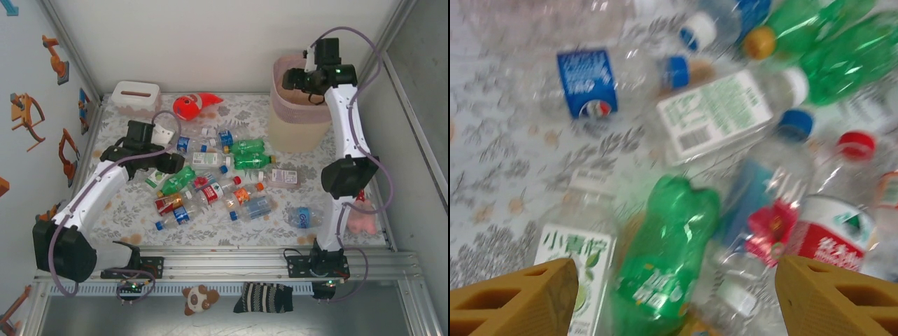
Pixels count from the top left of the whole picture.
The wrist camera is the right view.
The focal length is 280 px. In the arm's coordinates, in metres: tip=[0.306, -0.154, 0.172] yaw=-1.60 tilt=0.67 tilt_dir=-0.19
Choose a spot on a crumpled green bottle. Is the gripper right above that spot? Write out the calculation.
Crumpled green bottle: at (663, 259)
Going straight down, the gripper lands at: (658, 248)
Gap right in the picture ≈ 0.003 m
Gap up in the picture ≈ -0.008 m
Picture right, in the arm's axes = (cos(yaw), sin(yaw)) = (cos(-1.60), sin(-1.60)) = (-0.029, -1.000)
Picture up, in the arm's axes = (-sin(yaw), cos(yaw)) = (1.000, -0.029)
Move = gap right × picture right + gap up × picture up = 0.003 × (-0.029, -1.000) + (-0.008) × (1.000, -0.029) = (-0.008, -0.003) m
Target = tip + move = (0.306, -0.154) + (-0.008, -0.003) = (0.298, -0.157) m
Distance to move = √((-0.008)² + (-0.003)²) = 0.009 m
Lined up (within 0.02 m)? 0.009 < 0.02, so yes
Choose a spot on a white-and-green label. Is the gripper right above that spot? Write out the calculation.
White-and-green label: at (592, 279)
Going straight down, the gripper lands at: (658, 248)
Gap right in the picture ≈ -0.048 m
Gap up in the picture ≈ -0.022 m
Picture right, in the arm's axes = (cos(yaw), sin(yaw)) = (cos(-1.60), sin(-1.60)) = (-0.029, -1.000)
Picture up, in the arm's axes = (-sin(yaw), cos(yaw)) = (1.000, -0.029)
Move = gap right × picture right + gap up × picture up = -0.048 × (-0.029, -1.000) + (-0.022) × (1.000, -0.029) = (-0.021, 0.049) m
Target = tip + move = (0.306, -0.154) + (-0.021, 0.049) = (0.285, -0.105) m
Distance to move = √((-0.021)² + 0.049²) = 0.053 m
Lined up (within 0.02 m)? 0.053 ≥ 0.02, so no
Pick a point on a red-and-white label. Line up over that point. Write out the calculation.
Red-and-white label: at (831, 234)
Going straight down, the gripper lands at: (658, 248)
Gap right in the picture ≈ 0.133 m
Gap up in the picture ≈ 0.007 m
Picture right, in the arm's axes = (cos(yaw), sin(yaw)) = (cos(-1.60), sin(-1.60)) = (-0.029, -1.000)
Picture up, in the arm's axes = (-sin(yaw), cos(yaw)) = (1.000, -0.029)
Move = gap right × picture right + gap up × picture up = 0.133 × (-0.029, -1.000) + 0.007 × (1.000, -0.029) = (0.003, -0.133) m
Target = tip + move = (0.306, -0.154) + (0.003, -0.133) = (0.309, -0.287) m
Distance to move = √(0.003² + (-0.133)²) = 0.133 m
Lined up to begin with (within 0.02 m)? 0.133 ≥ 0.02, so no
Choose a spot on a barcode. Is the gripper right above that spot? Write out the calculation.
Barcode: at (694, 138)
Going straight down, the gripper lands at: (658, 248)
Gap right in the picture ≈ 0.032 m
Gap up in the picture ≈ 0.090 m
Picture right, in the arm's axes = (cos(yaw), sin(yaw)) = (cos(-1.60), sin(-1.60)) = (-0.029, -1.000)
Picture up, in the arm's axes = (-sin(yaw), cos(yaw)) = (1.000, -0.029)
Move = gap right × picture right + gap up × picture up = 0.032 × (-0.029, -1.000) + 0.090 × (1.000, -0.029) = (0.089, -0.035) m
Target = tip + move = (0.306, -0.154) + (0.089, -0.035) = (0.395, -0.189) m
Distance to move = √(0.089² + (-0.035)²) = 0.096 m
Lined up (within 0.02 m)? 0.096 ≥ 0.02, so no
